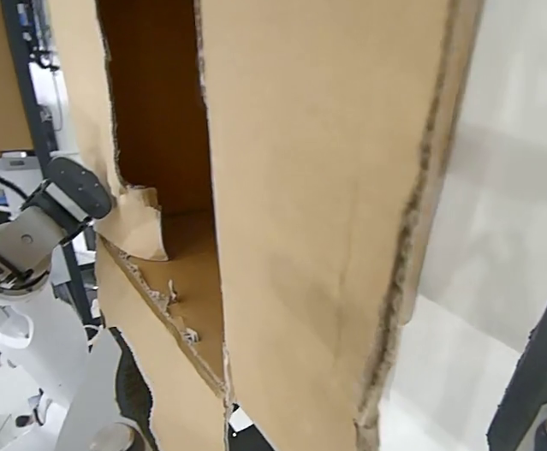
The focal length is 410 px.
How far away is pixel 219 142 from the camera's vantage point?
170 millimetres

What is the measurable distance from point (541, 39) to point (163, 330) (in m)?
0.302

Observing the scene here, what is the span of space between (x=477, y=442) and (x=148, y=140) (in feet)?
1.374

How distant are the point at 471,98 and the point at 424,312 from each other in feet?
0.522

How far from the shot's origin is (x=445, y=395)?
0.300 metres

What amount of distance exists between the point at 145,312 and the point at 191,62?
0.260 m

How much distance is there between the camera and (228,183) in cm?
17.2

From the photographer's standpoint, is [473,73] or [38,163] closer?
[473,73]

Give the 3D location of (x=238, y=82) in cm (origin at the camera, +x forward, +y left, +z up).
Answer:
(14.9, 1.2, 4.6)

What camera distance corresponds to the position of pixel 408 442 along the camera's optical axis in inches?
13.75

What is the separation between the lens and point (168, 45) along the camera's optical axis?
44.3 centimetres

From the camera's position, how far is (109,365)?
0.342 feet

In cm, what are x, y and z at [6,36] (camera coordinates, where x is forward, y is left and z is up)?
(86.5, 48.4, 33.7)

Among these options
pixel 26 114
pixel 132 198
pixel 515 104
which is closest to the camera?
pixel 515 104

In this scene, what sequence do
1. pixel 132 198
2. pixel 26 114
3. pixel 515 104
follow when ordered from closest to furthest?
pixel 515 104, pixel 132 198, pixel 26 114

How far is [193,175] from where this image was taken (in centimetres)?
49.9

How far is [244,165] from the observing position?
157 mm

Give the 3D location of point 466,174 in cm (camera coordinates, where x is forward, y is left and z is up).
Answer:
(25.3, -12.0, 3.1)

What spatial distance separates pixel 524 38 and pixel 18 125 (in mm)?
937

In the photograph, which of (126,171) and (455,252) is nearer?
(455,252)

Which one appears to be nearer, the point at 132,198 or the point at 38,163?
the point at 132,198

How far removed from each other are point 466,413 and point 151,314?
0.255 m

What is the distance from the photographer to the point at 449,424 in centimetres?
29.9
